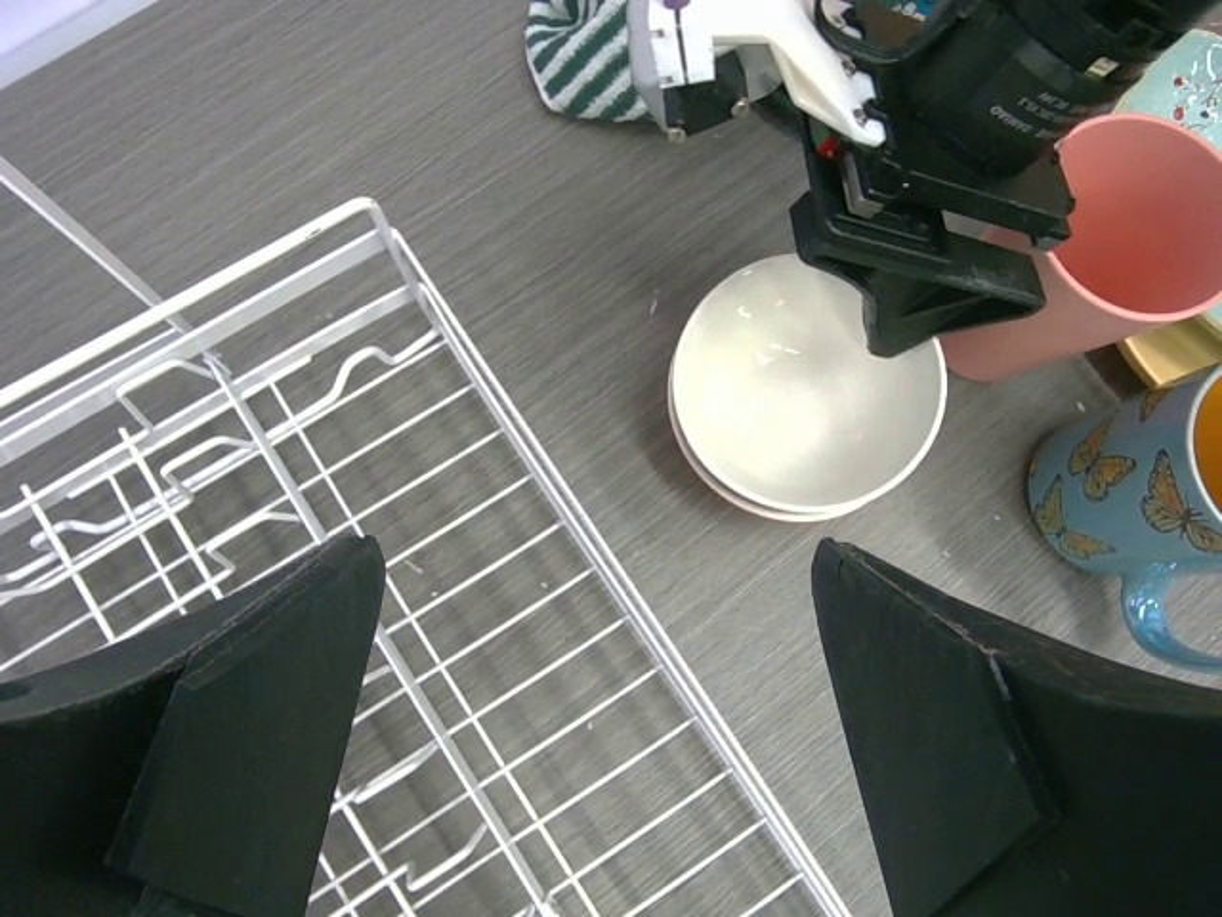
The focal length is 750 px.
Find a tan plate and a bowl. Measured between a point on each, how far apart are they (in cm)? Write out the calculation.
Tan plate: at (1165, 354), depth ≈ 39.2 cm
Bowl: at (804, 421), depth ≈ 37.7 cm
Offset in the image plane ≈ 19.9 cm
Depth offset = 39.2 - 37.7 = 1.5 cm
Distance = √(offset in the image plane² + depth offset²) = √(19.9² + 1.5²) = 20.0 cm
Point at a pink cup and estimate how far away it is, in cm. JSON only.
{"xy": [1138, 268], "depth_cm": 32.4}
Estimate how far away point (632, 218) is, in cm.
42.1
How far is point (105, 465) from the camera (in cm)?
34.0
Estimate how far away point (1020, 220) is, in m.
0.243
